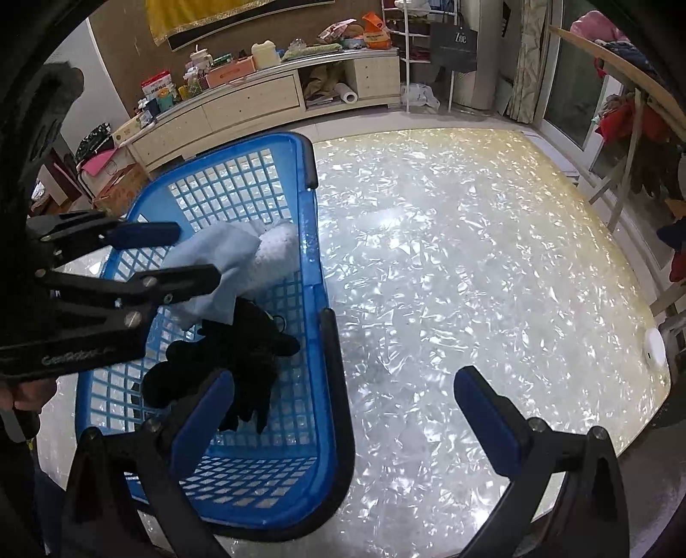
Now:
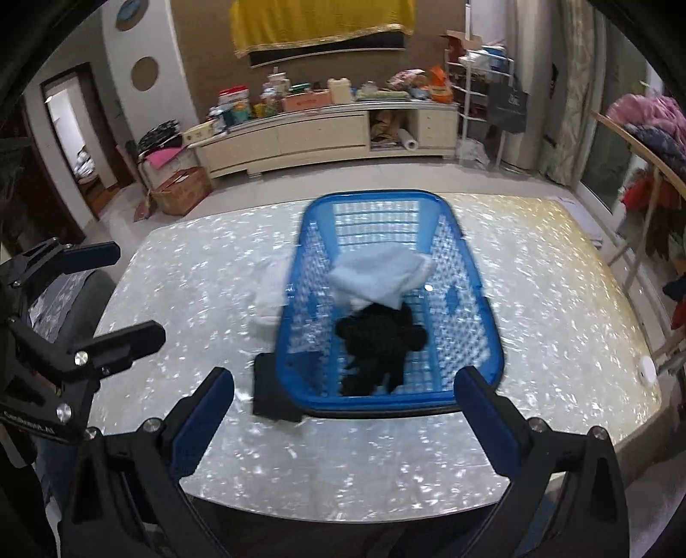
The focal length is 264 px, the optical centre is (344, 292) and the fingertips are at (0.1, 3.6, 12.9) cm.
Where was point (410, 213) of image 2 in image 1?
[266, 168]
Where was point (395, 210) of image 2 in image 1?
[249, 168]
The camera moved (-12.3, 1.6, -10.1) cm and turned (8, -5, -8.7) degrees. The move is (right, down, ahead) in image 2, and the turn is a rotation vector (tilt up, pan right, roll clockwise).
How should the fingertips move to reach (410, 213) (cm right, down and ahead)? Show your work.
In image 1: (266, 168)
Lens distortion: too large to triangulate
Depth by eye ≈ 33.2 cm
Right of the camera ≈ 8.7 cm
Down from the camera ≈ -10.5 cm
From the fingertips = (right, down, depth) - fingertips = (8.7, -10.5, 33.2) - (0.1, 3.6, 12.9) = (8.6, -14.1, 20.3) cm
Would closing now pinch that exact spot? no
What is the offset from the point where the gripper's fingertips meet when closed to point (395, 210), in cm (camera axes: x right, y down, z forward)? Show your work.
In image 1: (249, 168)
Lens distortion: too large to triangulate
Depth by eye ≈ 33.2 cm
Right of the camera ≈ 6.8 cm
Down from the camera ≈ -10.8 cm
From the fingertips = (right, down, depth) - fingertips = (6.8, -10.8, 33.2) - (0.1, 3.6, 12.9) = (6.7, -14.4, 20.3) cm
Would closing now pinch that exact spot? no
